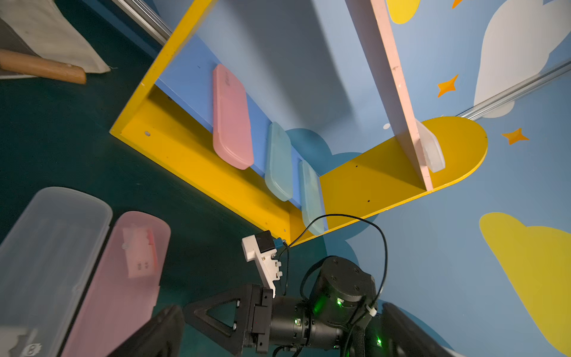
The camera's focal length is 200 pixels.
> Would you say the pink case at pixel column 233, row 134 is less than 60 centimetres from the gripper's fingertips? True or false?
true
